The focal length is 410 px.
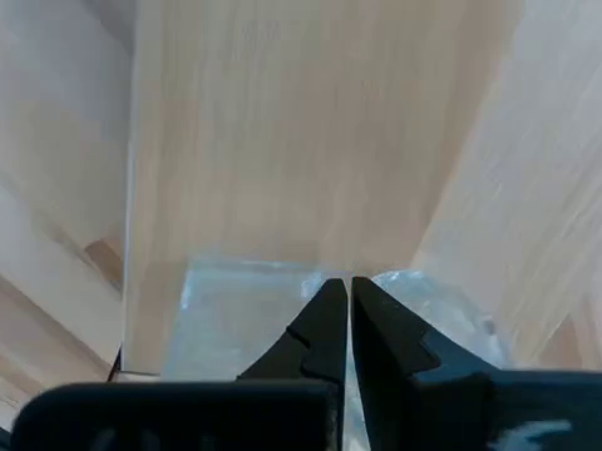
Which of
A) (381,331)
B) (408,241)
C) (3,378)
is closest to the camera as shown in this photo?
(381,331)

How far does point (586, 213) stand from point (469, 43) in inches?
3.49

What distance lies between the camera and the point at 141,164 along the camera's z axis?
137mm

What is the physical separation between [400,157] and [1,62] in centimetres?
15.7

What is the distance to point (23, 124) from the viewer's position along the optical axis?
0.170 m

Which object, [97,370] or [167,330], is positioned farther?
[97,370]

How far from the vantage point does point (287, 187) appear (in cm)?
14.5

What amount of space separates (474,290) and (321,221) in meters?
0.079

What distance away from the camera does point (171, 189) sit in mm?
142

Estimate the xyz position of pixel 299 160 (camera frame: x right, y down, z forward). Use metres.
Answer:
(-0.001, -0.022, 0.141)

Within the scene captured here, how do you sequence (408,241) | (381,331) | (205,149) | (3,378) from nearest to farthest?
1. (381,331)
2. (205,149)
3. (408,241)
4. (3,378)

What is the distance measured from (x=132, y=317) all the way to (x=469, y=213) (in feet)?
0.466

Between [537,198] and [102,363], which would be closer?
[537,198]

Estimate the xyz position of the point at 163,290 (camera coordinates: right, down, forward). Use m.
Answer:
(-0.055, 0.026, 0.163)

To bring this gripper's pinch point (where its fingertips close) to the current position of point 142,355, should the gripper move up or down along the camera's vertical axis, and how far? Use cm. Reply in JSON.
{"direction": "down", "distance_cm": 3.8}

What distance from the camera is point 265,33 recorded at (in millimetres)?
120

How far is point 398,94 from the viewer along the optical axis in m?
0.132

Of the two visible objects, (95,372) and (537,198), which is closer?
(537,198)

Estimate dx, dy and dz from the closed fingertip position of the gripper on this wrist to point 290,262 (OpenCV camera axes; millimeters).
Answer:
(-17, -4, 53)

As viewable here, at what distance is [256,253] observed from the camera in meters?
0.158

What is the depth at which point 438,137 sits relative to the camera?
0.461 feet

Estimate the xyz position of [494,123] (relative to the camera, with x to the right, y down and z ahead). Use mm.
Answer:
(67, -35, 139)

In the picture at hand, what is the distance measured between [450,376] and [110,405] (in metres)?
0.044

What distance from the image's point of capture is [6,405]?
25.5cm

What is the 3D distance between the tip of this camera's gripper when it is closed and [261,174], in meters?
0.056

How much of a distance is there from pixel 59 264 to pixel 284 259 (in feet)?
0.408

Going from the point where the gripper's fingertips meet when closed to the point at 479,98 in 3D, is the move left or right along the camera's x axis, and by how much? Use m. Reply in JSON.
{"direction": "right", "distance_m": 0.047}
